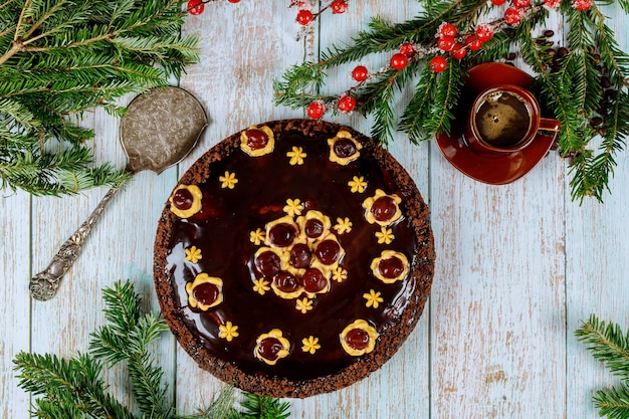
Q1. Set the gripper width for the red saucer at x=491, y=160: how wide is it? Use cm. Digits only.
A1. 11.2

Q2. How long does the red coffee cup at x=505, y=120 measure from end to end? Use cm. Digits only.
A2. 8.5

Q3. What's the span of the ornate serving spatula handle at x=66, y=255 along its longest direction? Use cm. Digits only.
A3. 13.4

